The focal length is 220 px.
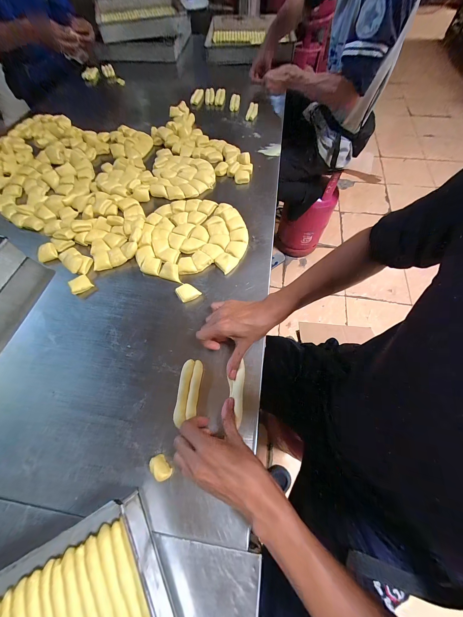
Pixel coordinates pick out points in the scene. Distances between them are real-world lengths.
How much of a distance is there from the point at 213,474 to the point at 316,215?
1.353m

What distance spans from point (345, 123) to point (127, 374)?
3.844 feet

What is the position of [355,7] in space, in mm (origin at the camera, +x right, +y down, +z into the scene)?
(351, -855, 620)

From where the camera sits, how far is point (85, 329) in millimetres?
436

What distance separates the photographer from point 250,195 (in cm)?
62.1

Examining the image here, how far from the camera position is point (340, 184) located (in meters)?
1.962

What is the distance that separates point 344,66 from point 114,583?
1246 millimetres

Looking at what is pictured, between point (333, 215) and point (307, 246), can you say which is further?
point (333, 215)

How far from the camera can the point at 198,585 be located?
0.912 feet

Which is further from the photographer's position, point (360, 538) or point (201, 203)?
point (201, 203)

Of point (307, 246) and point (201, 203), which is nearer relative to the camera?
point (201, 203)

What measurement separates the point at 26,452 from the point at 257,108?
1.130m

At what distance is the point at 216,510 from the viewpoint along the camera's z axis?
0.303m

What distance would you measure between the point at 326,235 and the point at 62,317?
1.877 metres

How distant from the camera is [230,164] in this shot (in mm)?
634

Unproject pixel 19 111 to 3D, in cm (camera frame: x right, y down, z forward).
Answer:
(-109.9, -101.7, 113.2)

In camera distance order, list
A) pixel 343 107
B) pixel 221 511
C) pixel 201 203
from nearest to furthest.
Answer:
pixel 221 511 < pixel 201 203 < pixel 343 107

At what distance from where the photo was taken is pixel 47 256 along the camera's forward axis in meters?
0.509

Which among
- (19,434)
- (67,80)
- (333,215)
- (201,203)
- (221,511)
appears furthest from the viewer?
(333,215)

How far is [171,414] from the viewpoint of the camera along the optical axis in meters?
0.360

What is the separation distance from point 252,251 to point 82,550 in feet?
1.836

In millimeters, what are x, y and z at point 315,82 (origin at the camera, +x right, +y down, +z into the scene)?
(280, -755, 729)

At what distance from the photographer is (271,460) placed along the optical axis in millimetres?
1032
